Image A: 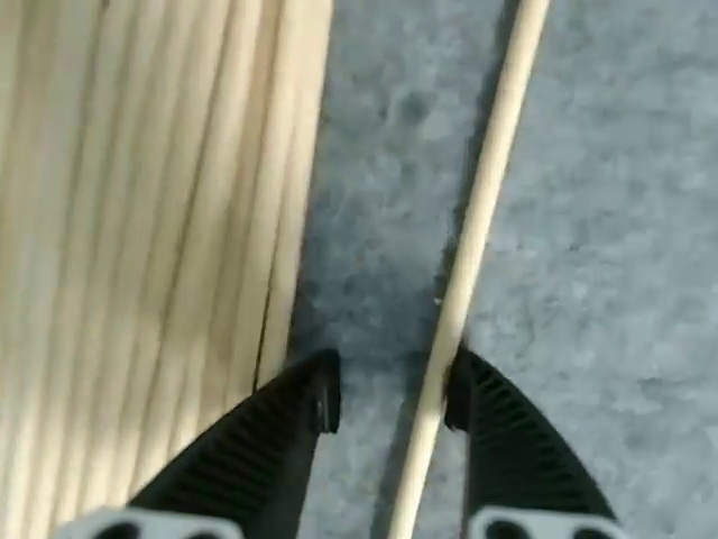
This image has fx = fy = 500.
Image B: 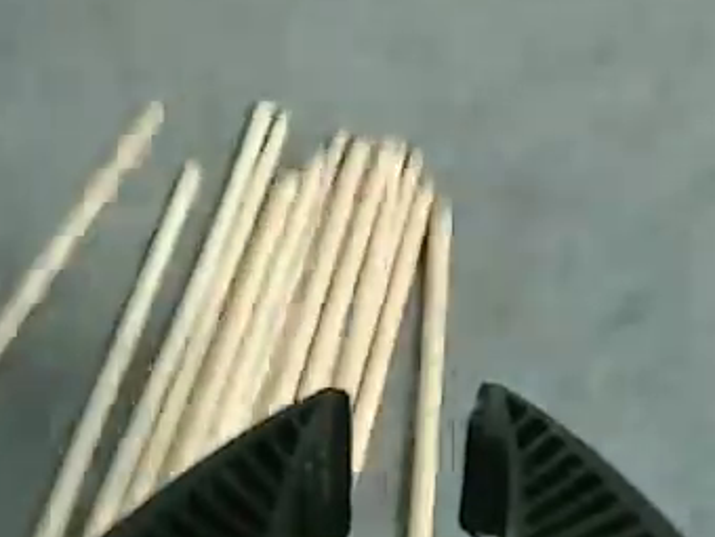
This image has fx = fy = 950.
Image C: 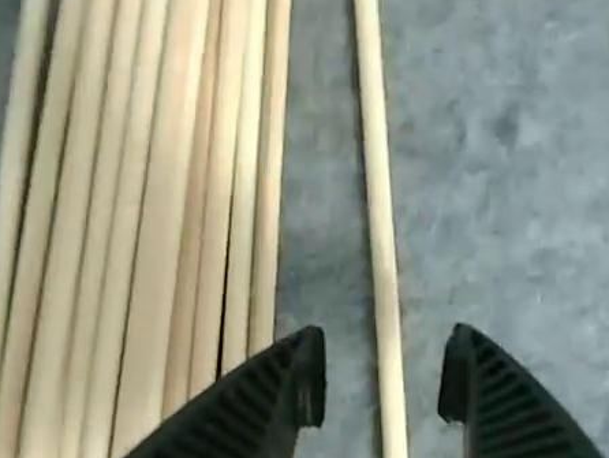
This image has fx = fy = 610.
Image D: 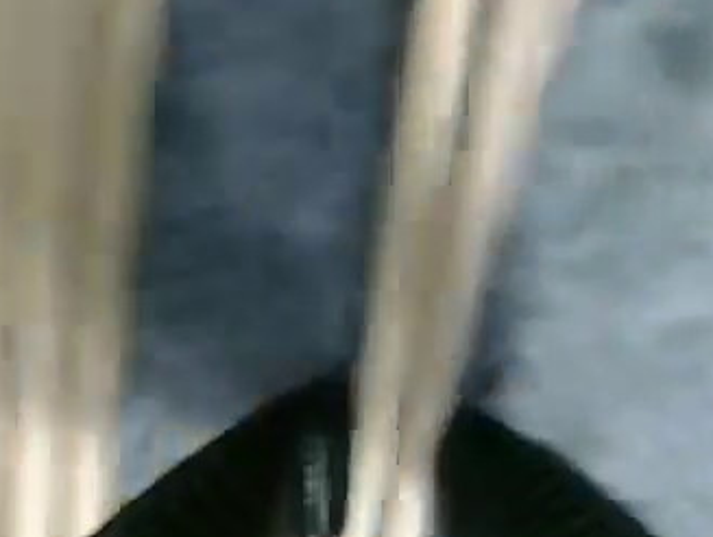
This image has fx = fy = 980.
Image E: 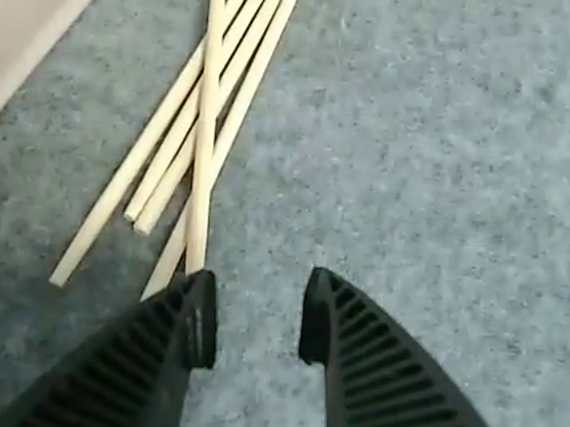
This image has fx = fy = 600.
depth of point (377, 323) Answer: Estimated at 111 millimetres.
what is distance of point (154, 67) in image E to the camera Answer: Looks like 217 millimetres.
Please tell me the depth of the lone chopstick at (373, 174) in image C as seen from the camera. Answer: 148 millimetres.
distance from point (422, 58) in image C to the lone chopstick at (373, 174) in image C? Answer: Best guess: 32 millimetres.
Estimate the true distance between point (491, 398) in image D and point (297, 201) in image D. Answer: I get 34 millimetres.
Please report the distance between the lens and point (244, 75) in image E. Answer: About 221 millimetres from the camera.
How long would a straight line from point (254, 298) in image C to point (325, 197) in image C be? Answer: The distance is about 30 millimetres.
